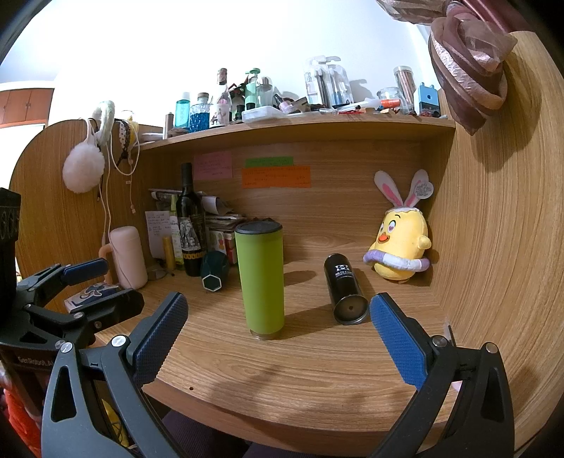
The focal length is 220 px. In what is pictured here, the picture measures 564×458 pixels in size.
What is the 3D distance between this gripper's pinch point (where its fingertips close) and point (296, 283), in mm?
385

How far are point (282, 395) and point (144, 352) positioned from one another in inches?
8.62

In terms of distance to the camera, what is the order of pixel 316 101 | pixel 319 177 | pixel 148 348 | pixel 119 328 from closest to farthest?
pixel 148 348
pixel 119 328
pixel 316 101
pixel 319 177

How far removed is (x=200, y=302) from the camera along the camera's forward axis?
42.2cm

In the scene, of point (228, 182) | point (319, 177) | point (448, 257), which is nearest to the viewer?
point (448, 257)

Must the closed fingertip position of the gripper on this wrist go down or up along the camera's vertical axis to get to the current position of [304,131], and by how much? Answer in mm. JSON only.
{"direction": "up", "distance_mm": 251}

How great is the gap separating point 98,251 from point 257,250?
439mm

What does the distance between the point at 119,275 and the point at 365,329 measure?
543mm

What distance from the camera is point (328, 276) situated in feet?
1.411

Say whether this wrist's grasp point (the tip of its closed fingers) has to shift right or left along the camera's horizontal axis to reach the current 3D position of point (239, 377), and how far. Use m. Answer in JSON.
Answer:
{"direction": "left", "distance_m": 0.051}

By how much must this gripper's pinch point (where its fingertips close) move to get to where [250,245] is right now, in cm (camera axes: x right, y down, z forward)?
(-3.5, -2.2, 14.2)

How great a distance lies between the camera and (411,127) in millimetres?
322

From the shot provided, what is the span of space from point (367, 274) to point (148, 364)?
1.766 ft

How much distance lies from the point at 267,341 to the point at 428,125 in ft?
1.544

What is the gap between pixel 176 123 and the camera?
0.509 meters

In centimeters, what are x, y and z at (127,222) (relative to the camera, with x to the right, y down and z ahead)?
(-41.2, -3.0, 49.5)

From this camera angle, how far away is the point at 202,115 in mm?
430

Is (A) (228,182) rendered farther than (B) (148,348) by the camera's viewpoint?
Yes

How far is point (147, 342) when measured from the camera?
0.219 ft

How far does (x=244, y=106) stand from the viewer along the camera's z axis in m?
0.467

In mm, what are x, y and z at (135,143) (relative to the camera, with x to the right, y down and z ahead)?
(-373, -237, 448)

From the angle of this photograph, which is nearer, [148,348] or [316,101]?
[148,348]

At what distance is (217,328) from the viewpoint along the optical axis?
0.341 m

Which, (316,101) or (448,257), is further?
(316,101)

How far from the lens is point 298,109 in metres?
0.339

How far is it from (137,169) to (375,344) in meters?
0.697

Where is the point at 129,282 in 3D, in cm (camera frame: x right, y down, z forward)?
(-35.7, 11.6, 42.9)
